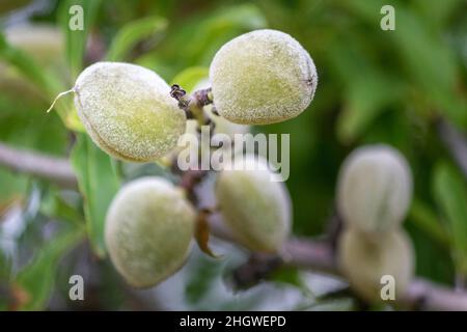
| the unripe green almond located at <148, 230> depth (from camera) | 34.8 cm |
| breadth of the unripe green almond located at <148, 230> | 2.4 cm |
